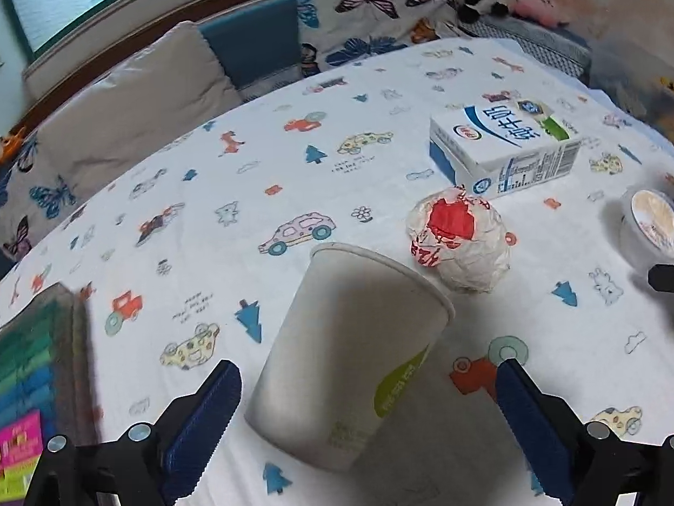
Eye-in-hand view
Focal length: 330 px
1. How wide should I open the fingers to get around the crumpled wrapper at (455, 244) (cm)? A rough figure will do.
6
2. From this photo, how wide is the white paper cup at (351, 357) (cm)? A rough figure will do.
6
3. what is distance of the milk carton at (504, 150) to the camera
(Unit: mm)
194
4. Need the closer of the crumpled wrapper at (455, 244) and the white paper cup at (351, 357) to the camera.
white paper cup
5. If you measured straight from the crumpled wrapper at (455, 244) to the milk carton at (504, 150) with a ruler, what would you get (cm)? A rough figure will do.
9
